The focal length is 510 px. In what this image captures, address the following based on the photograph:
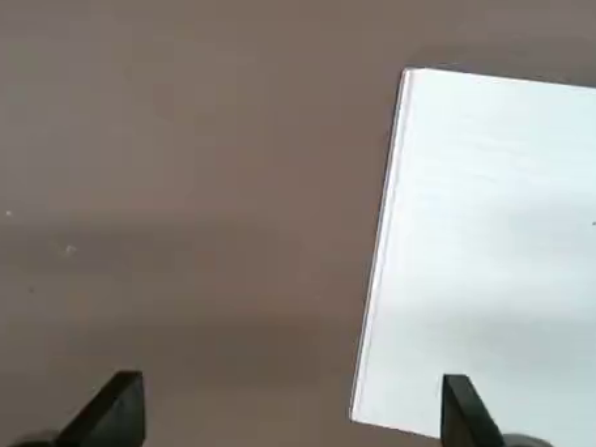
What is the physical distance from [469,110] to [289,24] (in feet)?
0.371

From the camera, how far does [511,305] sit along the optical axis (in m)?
0.285

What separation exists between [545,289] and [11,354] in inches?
13.18

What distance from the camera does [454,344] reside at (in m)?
0.293

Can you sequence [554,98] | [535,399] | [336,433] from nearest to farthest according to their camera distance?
1. [554,98]
2. [535,399]
3. [336,433]

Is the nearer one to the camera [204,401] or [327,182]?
[327,182]

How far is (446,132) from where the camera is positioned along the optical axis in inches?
10.95

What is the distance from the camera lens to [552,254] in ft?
0.910

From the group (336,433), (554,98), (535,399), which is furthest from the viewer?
(336,433)

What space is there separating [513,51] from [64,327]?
31.8 cm

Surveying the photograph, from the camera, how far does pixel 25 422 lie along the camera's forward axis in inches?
13.48

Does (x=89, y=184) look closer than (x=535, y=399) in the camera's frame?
No

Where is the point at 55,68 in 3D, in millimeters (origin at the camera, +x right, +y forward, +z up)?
(-145, 309, 93)

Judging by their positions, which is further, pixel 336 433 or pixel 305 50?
pixel 336 433

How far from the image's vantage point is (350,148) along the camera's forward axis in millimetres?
293

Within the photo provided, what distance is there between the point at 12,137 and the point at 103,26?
90 mm

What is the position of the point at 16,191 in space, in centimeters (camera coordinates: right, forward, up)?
(-17.5, 32.2, 2.0)

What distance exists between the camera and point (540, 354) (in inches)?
11.25

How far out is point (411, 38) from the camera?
0.921ft

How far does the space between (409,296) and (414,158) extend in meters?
0.079

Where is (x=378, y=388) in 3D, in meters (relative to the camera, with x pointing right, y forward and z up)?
(0.049, 0.304, -0.099)

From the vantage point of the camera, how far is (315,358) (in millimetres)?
310

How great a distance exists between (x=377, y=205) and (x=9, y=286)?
0.238 meters
